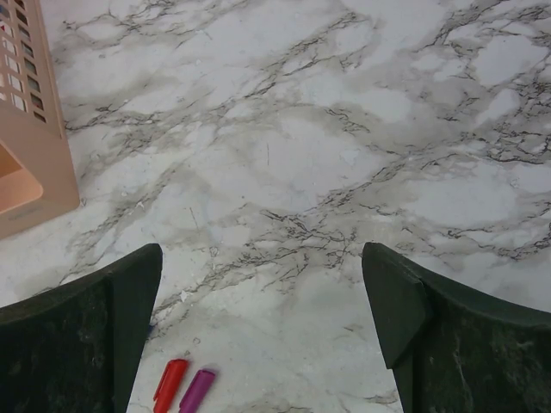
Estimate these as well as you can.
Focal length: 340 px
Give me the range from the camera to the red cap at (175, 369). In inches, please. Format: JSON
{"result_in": 10.1}
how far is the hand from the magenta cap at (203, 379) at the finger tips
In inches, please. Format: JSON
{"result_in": 6.2}
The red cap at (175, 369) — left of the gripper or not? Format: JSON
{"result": true}
